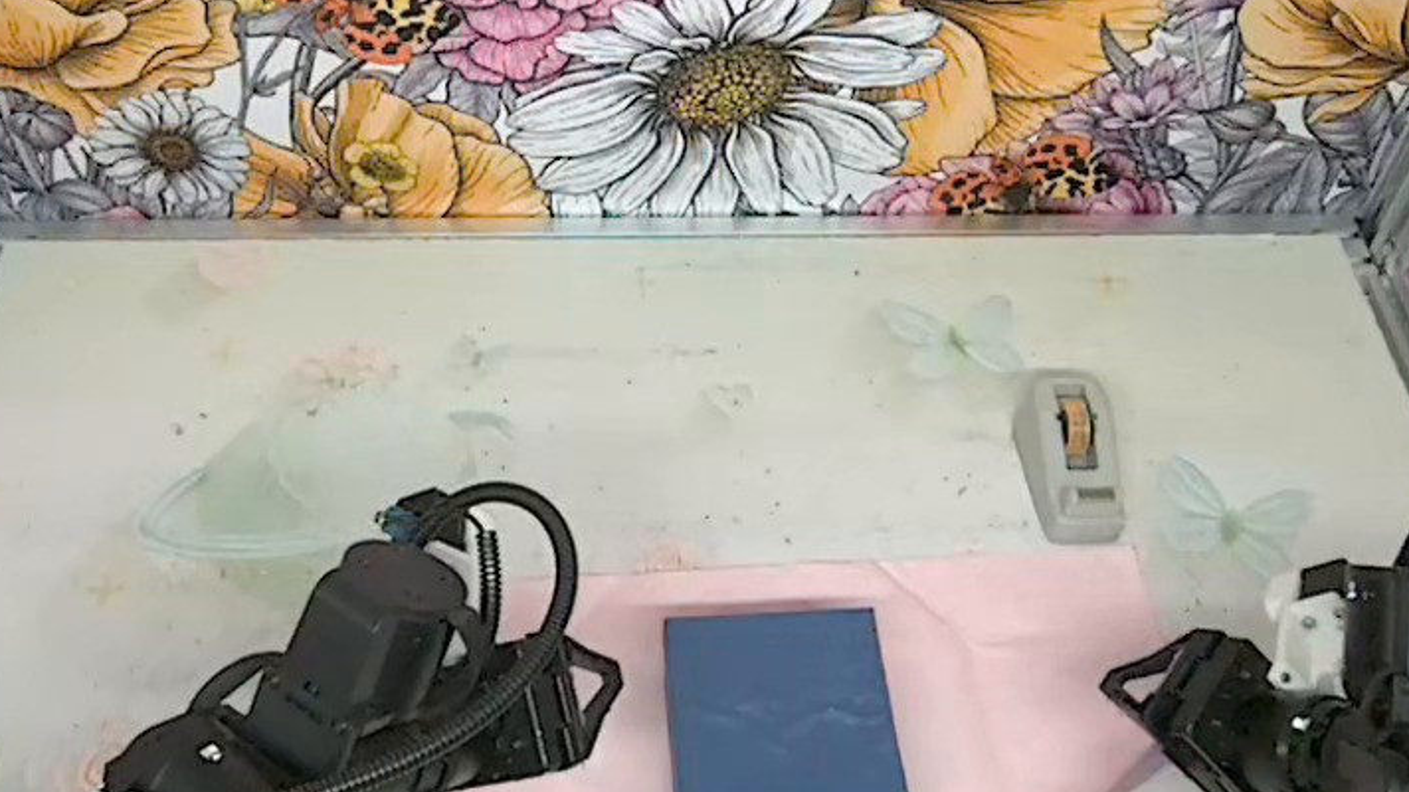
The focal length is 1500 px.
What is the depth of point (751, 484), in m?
1.096
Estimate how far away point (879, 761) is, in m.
0.879
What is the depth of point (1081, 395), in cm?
108.0
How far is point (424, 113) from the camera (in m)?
1.204
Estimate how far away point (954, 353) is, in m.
1.171
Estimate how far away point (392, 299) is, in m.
1.212
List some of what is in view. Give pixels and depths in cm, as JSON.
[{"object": "navy blue gift box", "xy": [786, 741], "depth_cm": 87.8}, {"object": "white tape dispenser", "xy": [1067, 422], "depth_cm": 105.6}]
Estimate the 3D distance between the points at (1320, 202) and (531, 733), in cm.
92.1
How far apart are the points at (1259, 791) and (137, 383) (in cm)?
81.7
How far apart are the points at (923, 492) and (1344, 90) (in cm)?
48.9
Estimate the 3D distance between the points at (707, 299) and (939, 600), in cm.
32.8
